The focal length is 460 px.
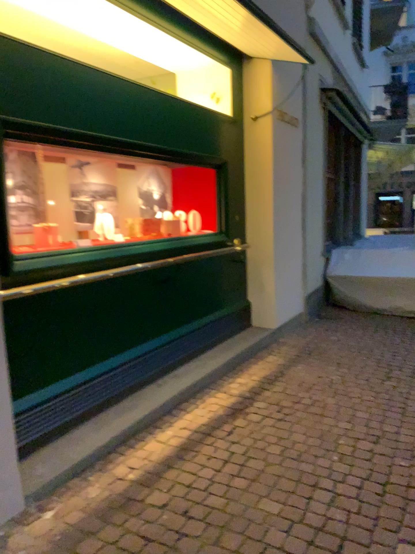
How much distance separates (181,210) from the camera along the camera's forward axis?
15.2 feet

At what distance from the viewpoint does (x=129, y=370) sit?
3227 mm

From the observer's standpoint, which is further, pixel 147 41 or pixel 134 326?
pixel 147 41

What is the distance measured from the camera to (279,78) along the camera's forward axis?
186 inches

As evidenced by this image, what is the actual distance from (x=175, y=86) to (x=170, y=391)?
269cm

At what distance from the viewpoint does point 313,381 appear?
3.83 metres

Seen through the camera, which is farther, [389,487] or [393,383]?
[393,383]

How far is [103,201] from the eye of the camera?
3.76 metres

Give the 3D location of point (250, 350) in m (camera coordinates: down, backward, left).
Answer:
(0.77, -4.47, -0.43)

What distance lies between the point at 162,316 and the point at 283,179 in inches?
87.0

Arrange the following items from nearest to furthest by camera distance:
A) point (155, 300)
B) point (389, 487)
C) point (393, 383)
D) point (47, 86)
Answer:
1. point (389, 487)
2. point (47, 86)
3. point (155, 300)
4. point (393, 383)

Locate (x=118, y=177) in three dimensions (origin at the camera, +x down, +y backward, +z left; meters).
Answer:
(-0.80, -3.95, 0.75)

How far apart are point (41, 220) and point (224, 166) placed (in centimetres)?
198

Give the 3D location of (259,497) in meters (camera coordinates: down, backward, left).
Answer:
(1.11, -2.25, -0.26)

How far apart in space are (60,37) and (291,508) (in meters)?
3.34

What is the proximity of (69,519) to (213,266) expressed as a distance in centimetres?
261

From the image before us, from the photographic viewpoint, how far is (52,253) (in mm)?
2793

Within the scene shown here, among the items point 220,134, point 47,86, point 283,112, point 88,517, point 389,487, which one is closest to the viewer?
point 88,517

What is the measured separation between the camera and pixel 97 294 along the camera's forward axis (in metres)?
2.97

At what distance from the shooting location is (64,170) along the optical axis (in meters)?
3.39

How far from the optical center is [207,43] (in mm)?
3980

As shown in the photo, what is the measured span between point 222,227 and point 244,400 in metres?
1.80
